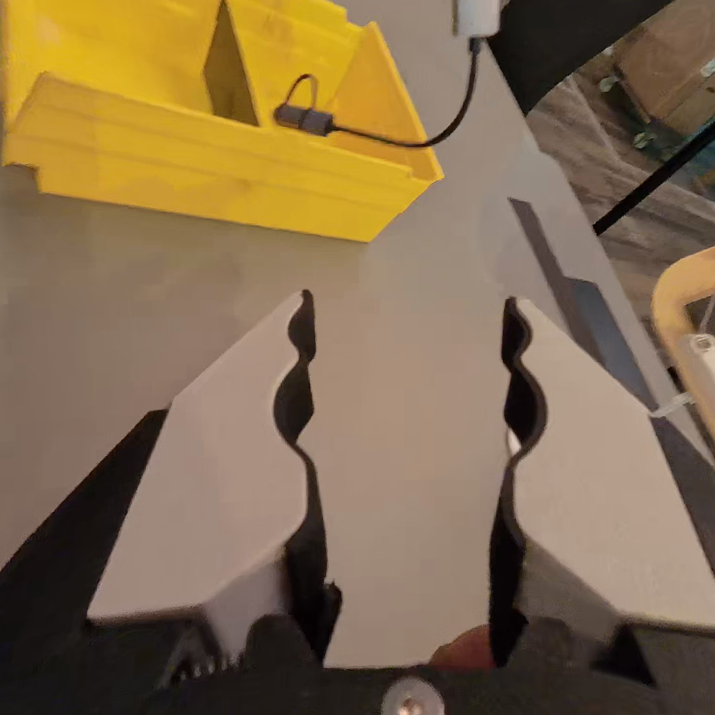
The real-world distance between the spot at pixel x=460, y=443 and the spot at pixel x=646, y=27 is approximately 4180 mm.
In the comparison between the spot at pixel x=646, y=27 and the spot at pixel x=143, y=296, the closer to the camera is the spot at pixel x=143, y=296.
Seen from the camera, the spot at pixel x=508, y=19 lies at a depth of 1306 mm.
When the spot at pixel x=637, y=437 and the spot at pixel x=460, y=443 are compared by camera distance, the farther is the spot at pixel x=460, y=443.
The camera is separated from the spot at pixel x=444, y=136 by 386 mm.
